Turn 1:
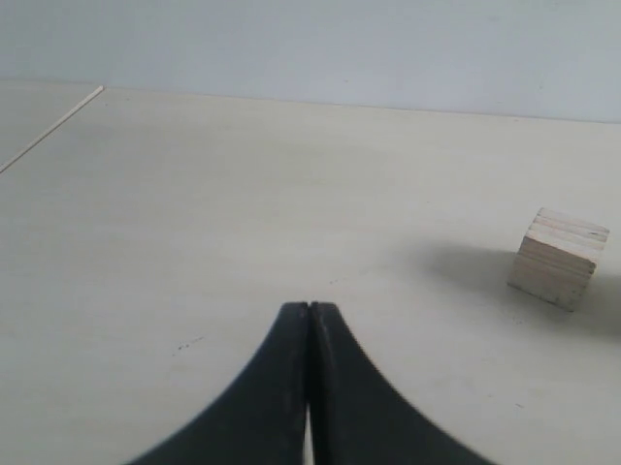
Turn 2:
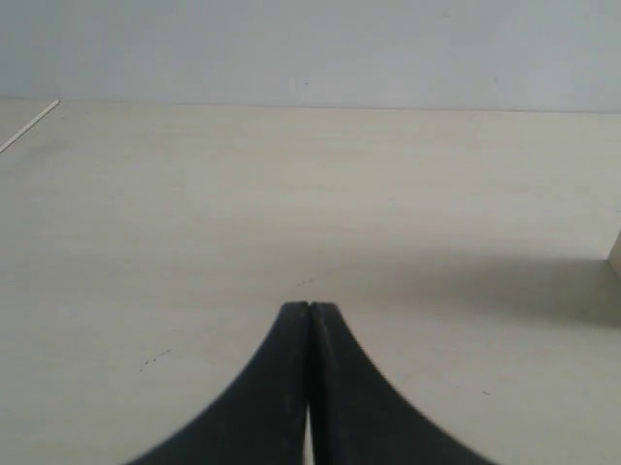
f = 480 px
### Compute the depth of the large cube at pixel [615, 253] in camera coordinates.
39.8 centimeters.

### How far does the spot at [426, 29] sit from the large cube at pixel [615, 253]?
35.4 centimeters.

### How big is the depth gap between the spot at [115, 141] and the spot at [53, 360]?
25.7 centimeters.

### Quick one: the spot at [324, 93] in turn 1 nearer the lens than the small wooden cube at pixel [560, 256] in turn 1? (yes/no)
No.

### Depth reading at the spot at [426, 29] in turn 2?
60.8 centimeters.

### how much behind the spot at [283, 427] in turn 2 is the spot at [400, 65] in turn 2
56.9 centimeters.

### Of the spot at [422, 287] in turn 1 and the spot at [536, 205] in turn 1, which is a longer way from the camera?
The spot at [536, 205] in turn 1.

